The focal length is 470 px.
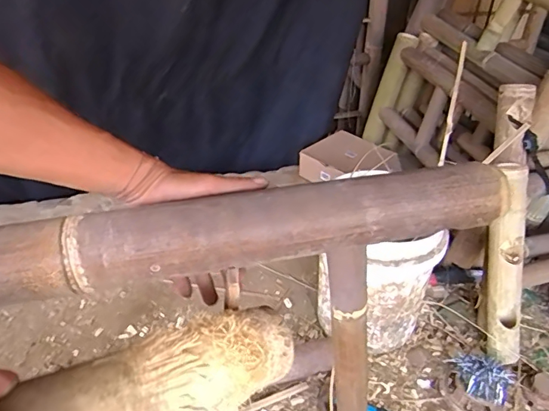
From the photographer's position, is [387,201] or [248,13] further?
[248,13]

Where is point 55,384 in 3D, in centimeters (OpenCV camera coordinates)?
(-15.3, 12.6, 34.2)

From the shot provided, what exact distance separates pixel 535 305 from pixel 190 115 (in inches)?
66.37

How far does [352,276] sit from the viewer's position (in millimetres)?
610

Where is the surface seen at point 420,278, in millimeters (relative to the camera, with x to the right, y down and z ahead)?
(333, 167, 1050)

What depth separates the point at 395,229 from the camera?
1.513 feet

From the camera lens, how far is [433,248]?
3.281 ft

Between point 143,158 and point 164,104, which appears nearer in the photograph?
point 143,158

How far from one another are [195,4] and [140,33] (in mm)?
249

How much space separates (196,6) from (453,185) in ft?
4.750

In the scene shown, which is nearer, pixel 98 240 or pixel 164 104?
pixel 98 240

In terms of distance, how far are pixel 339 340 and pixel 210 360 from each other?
333mm

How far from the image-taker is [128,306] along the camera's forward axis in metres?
1.340

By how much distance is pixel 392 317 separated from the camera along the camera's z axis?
1097 millimetres

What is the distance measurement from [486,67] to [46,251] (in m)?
1.350

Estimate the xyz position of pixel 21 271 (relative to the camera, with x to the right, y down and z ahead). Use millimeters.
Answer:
(-212, 56, 410)

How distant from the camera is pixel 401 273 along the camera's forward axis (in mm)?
997

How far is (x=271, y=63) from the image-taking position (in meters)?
1.864

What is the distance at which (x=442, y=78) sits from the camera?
4.666 feet

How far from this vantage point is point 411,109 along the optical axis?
1741mm

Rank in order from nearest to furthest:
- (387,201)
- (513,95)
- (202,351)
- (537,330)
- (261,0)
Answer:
(202,351), (387,201), (513,95), (537,330), (261,0)

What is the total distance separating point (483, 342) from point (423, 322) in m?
0.157

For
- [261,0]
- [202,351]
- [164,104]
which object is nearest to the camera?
[202,351]
